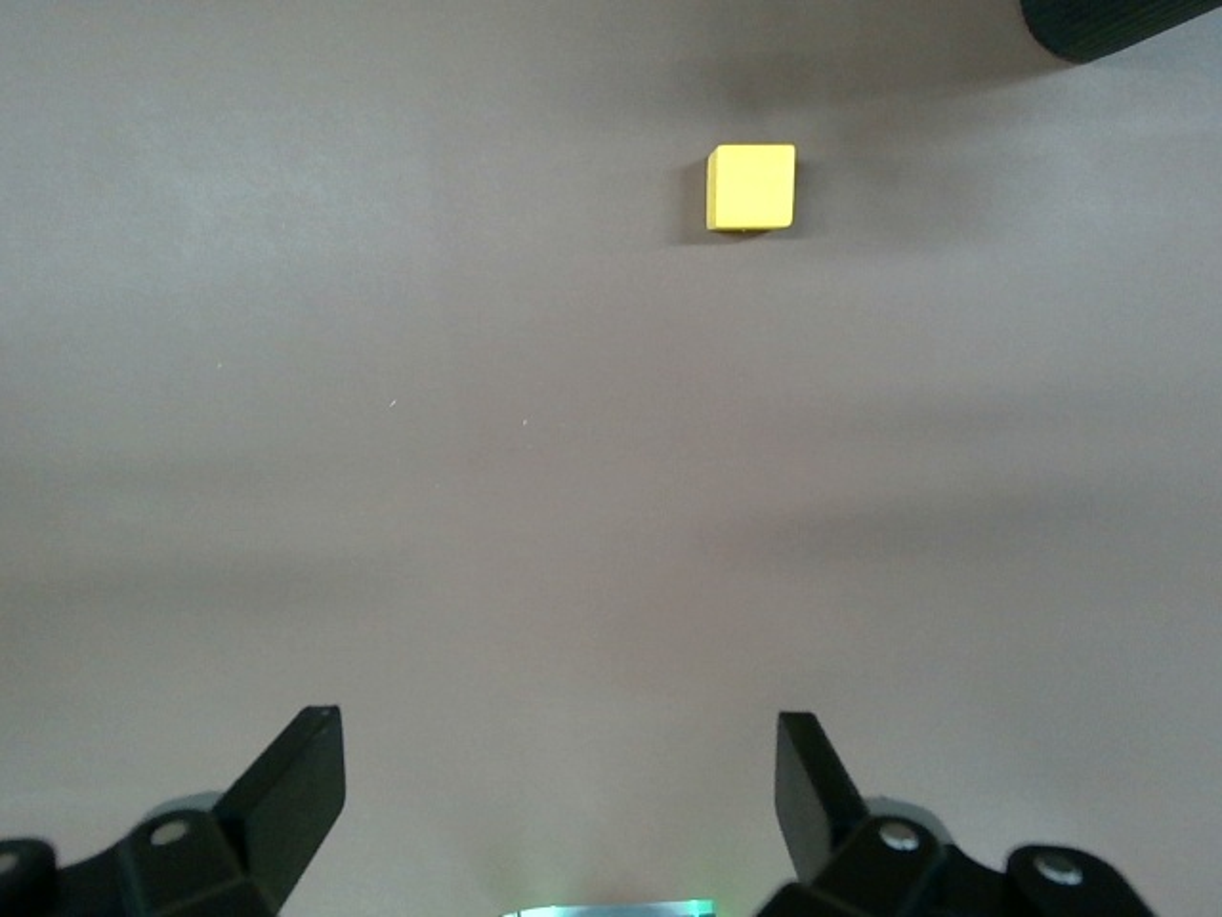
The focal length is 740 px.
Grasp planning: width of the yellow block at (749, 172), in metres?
Something like 0.055 metres.
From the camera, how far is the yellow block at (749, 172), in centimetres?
Somewhere near 46.7 centimetres.
